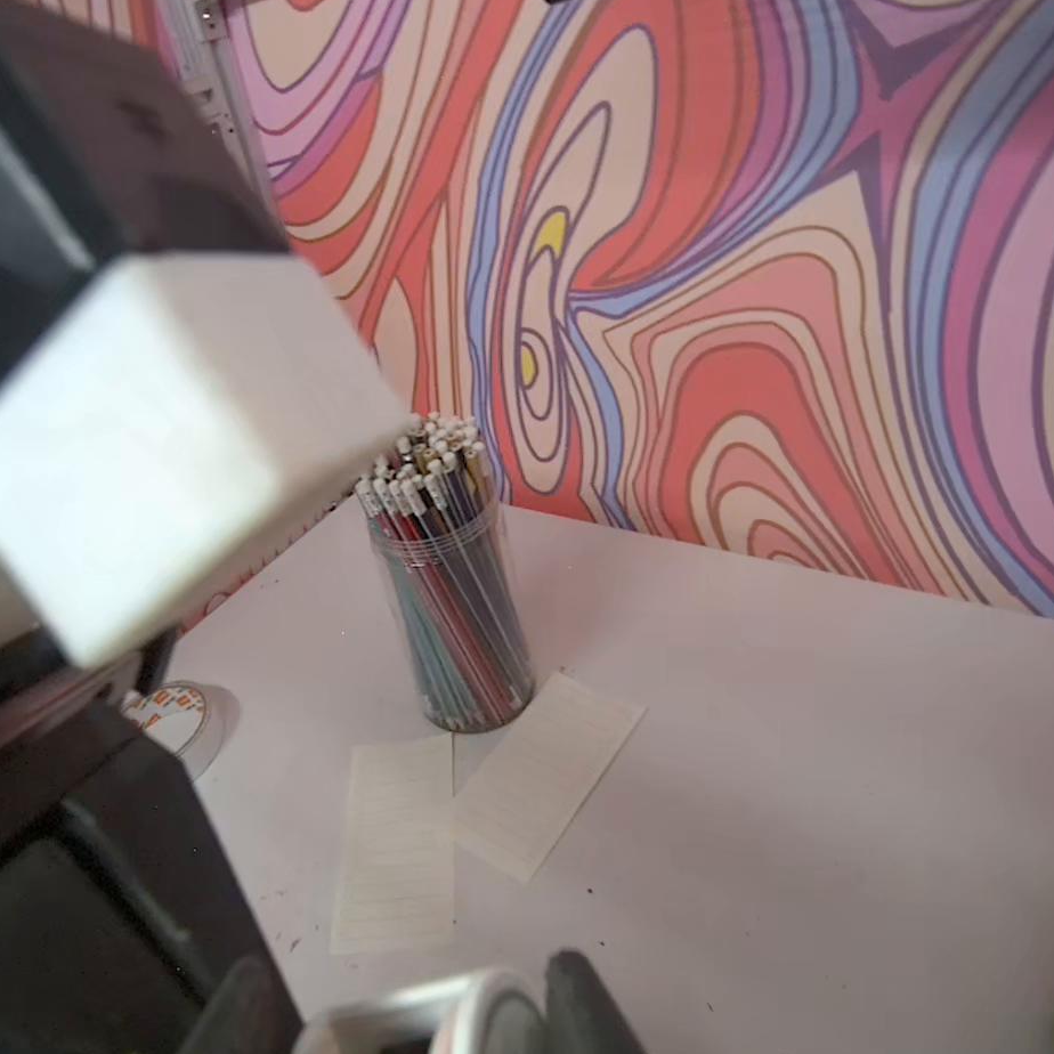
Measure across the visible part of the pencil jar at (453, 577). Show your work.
Actual size ≈ 7.4 cm
Edge pixels: (390, 598), (504, 562)
Size in pixels = √((504 − 390)² + (598 − 562)²) = 120 px
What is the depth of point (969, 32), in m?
0.389
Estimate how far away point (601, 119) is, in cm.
52.1
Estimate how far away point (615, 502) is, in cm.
67.3
